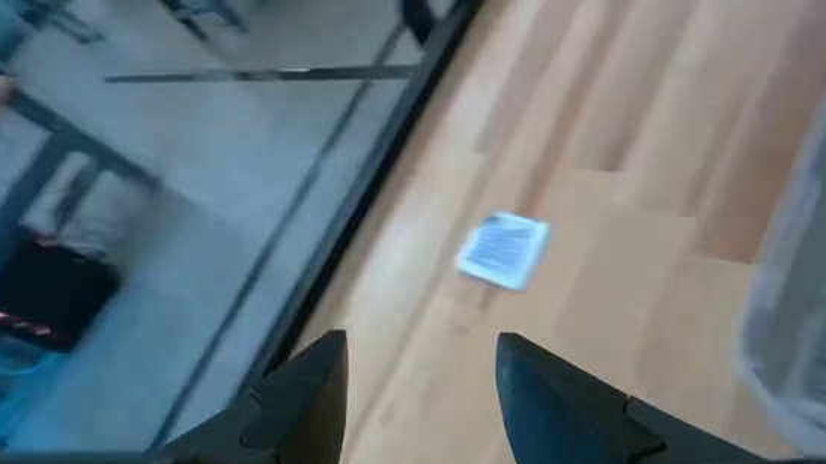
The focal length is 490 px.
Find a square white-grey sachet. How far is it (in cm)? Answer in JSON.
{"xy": [504, 250], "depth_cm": 32.4}
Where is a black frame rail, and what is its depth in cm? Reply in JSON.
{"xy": [372, 184], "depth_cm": 41.4}
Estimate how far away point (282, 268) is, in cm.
191.4
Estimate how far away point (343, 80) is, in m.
2.314
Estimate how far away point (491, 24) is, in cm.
43.7
